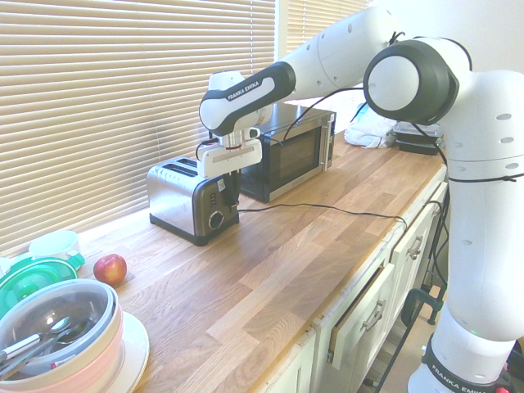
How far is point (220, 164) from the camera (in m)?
0.862
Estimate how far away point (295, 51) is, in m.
0.584
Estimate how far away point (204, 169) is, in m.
0.834
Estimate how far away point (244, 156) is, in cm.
90.9
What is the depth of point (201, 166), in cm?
83.8
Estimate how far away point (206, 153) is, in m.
0.825
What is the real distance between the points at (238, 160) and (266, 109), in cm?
18.9
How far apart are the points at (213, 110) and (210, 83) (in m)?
0.150
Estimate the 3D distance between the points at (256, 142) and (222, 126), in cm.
23.3
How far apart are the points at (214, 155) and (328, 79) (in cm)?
37.6
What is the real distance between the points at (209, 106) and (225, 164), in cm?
21.0
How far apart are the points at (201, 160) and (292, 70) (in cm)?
35.3
